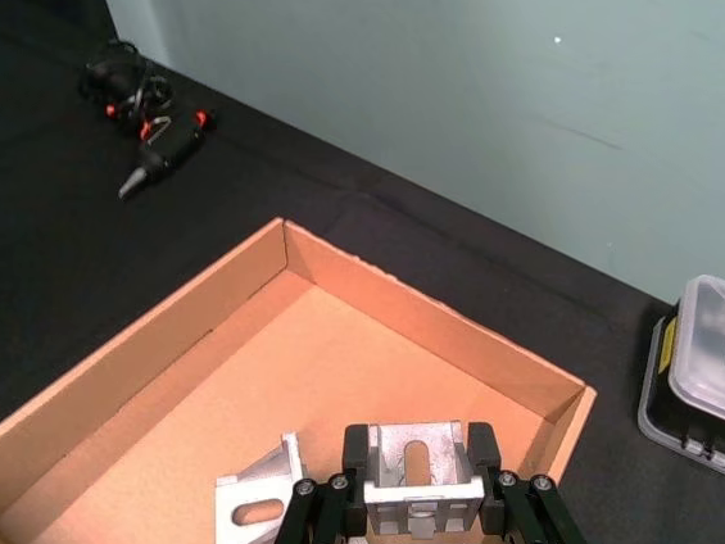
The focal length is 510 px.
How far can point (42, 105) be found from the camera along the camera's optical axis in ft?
1.476

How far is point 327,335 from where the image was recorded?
11.75 inches

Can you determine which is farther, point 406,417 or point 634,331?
point 634,331

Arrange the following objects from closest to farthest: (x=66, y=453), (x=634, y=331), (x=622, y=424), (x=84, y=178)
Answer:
(x=66, y=453) → (x=622, y=424) → (x=634, y=331) → (x=84, y=178)

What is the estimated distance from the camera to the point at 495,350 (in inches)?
10.37

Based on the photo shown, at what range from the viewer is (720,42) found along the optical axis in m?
0.445

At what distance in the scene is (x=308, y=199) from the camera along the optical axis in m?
0.385

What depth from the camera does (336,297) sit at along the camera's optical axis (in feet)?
1.043

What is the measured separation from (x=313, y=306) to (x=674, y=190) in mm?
454

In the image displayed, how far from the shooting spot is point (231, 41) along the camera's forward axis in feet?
2.785

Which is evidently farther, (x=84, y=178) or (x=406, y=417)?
(x=84, y=178)

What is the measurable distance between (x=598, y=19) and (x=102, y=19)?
2.515 ft

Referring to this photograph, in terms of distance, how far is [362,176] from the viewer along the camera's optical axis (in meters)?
0.406

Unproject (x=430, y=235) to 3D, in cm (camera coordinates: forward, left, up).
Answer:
(36.5, -4.9, 2.6)

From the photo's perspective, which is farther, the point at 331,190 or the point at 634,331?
the point at 331,190

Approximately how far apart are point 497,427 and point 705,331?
0.392ft

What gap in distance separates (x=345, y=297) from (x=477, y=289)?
89 mm

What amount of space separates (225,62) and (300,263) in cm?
70.3

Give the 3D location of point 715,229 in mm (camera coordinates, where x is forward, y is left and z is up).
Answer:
(540, -389, 47)

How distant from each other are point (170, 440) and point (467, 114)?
544 mm

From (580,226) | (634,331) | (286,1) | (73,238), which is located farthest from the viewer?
(286,1)

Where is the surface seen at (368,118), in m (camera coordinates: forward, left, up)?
(0.760, -0.010, 0.230)

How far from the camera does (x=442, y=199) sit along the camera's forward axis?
39.2cm
